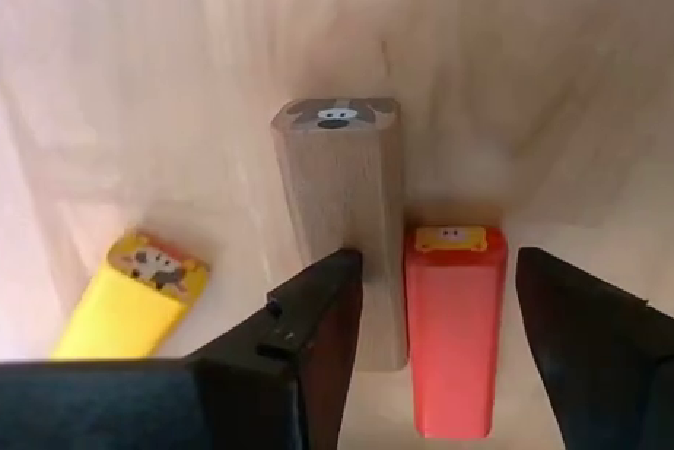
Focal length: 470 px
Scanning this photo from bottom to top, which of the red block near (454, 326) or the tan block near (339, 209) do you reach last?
the tan block
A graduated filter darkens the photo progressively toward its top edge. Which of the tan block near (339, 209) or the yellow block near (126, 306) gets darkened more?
the tan block
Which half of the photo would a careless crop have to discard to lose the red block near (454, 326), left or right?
right
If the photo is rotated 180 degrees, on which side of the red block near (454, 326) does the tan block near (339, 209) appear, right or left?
right
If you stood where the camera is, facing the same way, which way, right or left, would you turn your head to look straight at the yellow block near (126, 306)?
left
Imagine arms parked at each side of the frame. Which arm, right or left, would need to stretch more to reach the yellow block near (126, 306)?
right
